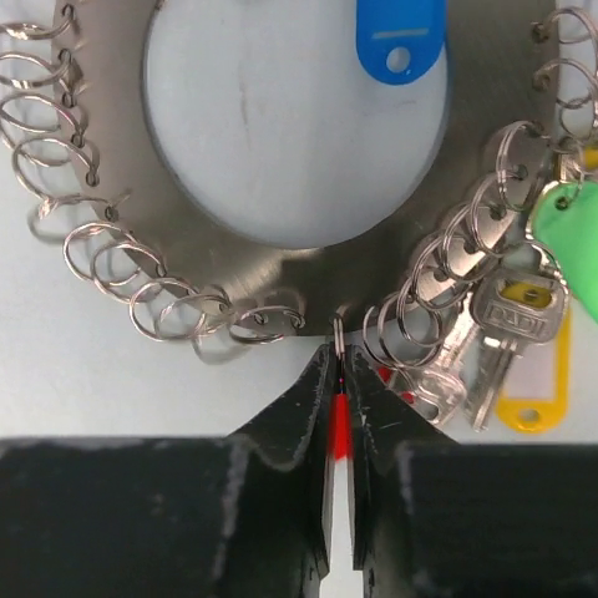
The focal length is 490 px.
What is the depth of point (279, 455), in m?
0.07
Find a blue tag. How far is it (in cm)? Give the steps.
Location: (401, 34)
Endpoints: (356, 42), (442, 42)
Apparent size = 442 - 356 = 86 px
Real size ~ 2.2 cm
Depth = focal length * real size / apparent size = 490 * 2.2 / 86 = 12.5 cm
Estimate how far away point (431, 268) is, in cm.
14.1
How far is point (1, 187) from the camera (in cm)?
15.2
